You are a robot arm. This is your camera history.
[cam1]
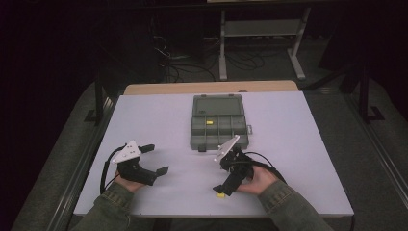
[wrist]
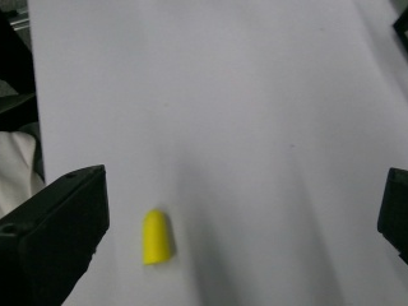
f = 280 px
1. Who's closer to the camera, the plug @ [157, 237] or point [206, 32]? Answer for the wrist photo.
the plug @ [157, 237]
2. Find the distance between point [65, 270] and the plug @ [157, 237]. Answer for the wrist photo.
6.2 cm
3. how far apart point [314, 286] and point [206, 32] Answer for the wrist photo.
14.8 cm
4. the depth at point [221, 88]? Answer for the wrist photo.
15.5 cm
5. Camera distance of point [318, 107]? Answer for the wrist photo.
14.4 cm
